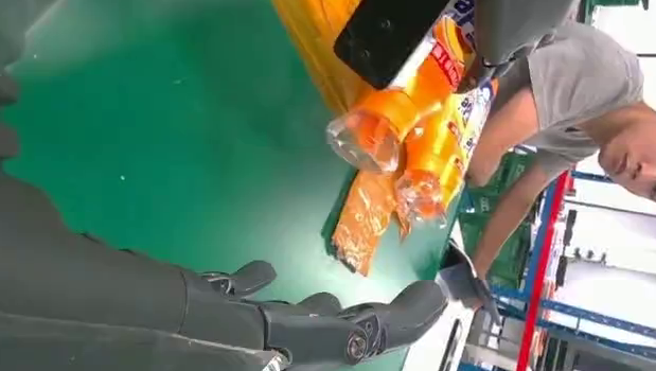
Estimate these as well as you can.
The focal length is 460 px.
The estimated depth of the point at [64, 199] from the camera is 0.249 meters.
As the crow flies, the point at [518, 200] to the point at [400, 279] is 0.523 meters.
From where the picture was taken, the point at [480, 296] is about 1.010 meters away.
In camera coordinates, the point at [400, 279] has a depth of 0.745 meters.
